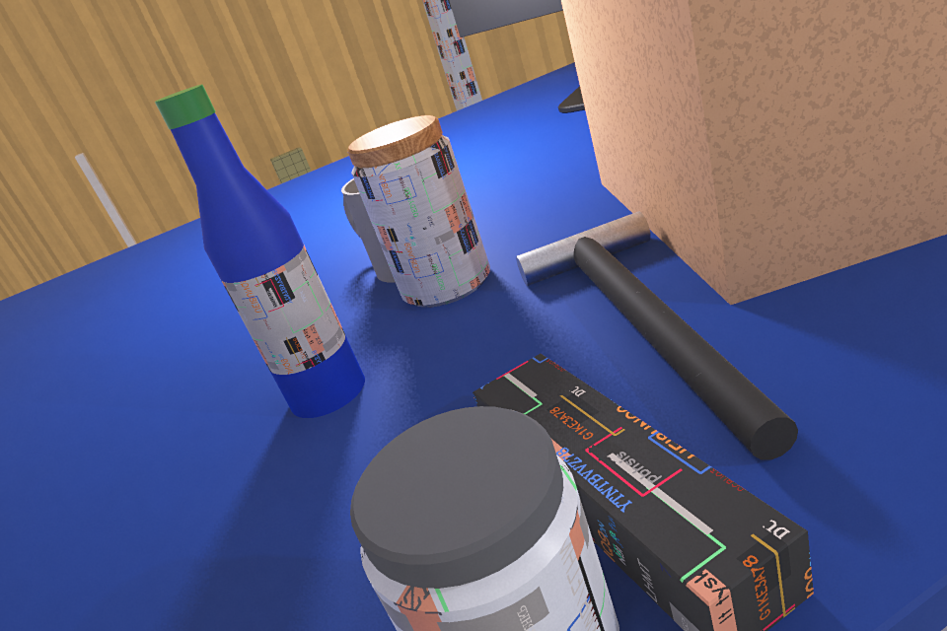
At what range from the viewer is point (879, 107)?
40.5cm

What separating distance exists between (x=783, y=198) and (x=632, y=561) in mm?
260

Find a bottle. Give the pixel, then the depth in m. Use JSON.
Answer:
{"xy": [263, 265], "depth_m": 0.434}

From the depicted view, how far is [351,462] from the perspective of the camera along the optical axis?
430 millimetres

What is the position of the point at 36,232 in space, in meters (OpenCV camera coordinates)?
(-2.462, -0.469, 3.798)

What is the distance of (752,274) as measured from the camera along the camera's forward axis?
0.446 m

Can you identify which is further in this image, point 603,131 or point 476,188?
point 476,188

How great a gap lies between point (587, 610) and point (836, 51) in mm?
341

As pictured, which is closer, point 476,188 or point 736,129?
point 736,129

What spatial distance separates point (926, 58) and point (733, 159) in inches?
4.82

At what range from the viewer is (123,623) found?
36.7 cm

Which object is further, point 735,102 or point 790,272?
point 790,272

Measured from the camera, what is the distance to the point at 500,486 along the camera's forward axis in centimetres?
22.0

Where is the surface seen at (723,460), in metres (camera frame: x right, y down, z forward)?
(0.126, 0.073, 0.339)

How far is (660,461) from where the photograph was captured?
0.299m

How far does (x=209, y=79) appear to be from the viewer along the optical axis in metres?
3.222

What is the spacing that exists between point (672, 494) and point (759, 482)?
0.066 m

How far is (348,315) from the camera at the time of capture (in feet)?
2.055
